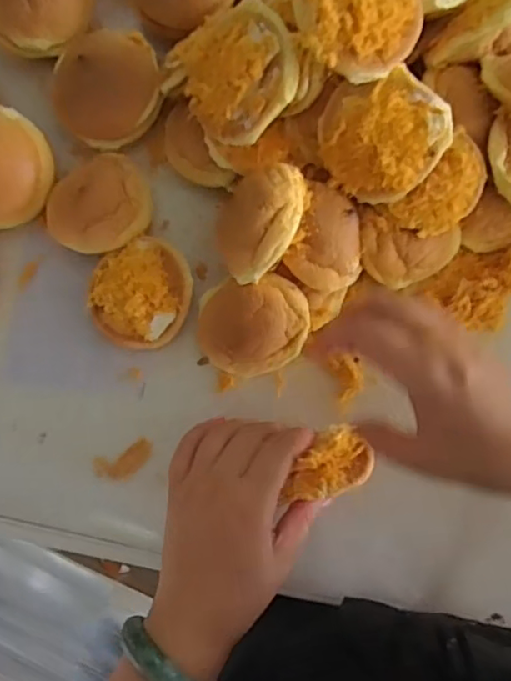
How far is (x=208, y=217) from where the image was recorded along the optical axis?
46.5 centimetres

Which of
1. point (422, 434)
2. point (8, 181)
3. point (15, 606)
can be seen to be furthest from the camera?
point (15, 606)

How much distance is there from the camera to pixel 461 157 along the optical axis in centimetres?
40.0

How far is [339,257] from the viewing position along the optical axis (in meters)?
0.410

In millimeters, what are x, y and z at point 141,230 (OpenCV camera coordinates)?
(-86, -82, 441)

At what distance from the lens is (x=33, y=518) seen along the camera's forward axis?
430 mm

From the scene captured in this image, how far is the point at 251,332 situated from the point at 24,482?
0.206m

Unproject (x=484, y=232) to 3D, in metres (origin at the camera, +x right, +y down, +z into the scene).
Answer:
(0.167, -0.079, 0.444)

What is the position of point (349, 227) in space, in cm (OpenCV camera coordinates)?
(6.4, -7.7, 41.1)

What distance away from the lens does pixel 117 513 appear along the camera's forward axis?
0.429 meters

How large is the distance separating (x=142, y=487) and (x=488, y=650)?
0.799ft

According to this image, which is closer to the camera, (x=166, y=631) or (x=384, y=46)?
(x=166, y=631)

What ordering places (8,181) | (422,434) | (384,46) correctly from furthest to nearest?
(8,181), (384,46), (422,434)

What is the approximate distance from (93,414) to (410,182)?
0.917 ft

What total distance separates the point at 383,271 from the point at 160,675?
295 millimetres

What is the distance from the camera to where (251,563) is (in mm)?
333

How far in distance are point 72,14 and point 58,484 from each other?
36.2 centimetres

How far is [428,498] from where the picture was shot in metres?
0.445

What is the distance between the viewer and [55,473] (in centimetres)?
43.8

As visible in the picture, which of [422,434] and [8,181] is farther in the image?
[8,181]

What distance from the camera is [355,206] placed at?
1.373 feet

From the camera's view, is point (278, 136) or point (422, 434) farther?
point (278, 136)

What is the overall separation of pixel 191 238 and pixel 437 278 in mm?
191
